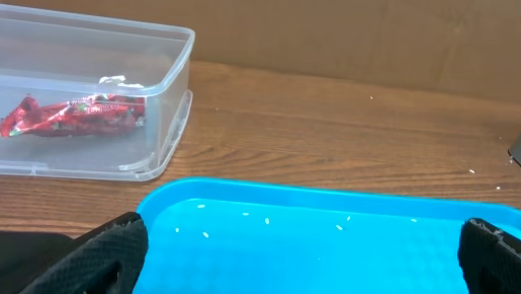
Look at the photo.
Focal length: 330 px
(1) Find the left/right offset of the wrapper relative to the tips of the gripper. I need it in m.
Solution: About 0.212m to the left.
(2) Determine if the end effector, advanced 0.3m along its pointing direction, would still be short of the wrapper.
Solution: No.
